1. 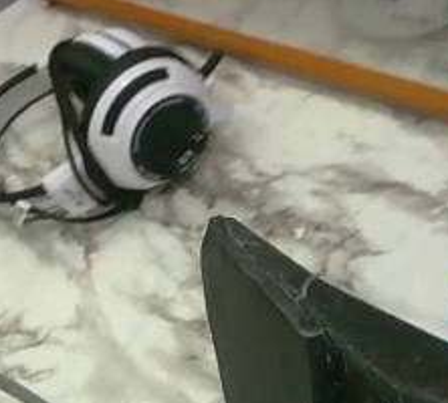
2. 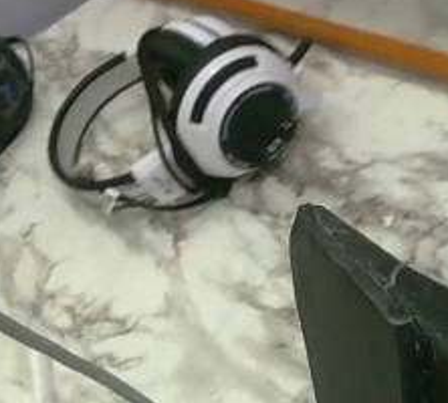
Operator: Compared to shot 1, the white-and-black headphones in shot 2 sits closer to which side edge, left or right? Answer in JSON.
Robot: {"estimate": "right"}
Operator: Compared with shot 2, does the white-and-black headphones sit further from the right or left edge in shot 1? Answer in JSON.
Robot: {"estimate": "right"}
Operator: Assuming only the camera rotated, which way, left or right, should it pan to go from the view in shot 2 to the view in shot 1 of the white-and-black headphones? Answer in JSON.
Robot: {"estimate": "right"}
